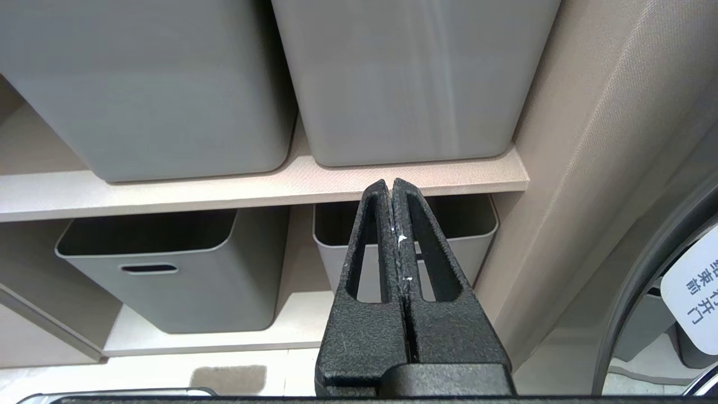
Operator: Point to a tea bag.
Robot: I can't tell, because I don't see any tea bag.
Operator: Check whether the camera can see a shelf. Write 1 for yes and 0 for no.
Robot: 1
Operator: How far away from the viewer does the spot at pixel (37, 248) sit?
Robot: The spot at pixel (37, 248) sits 57.3 centimeters from the camera.
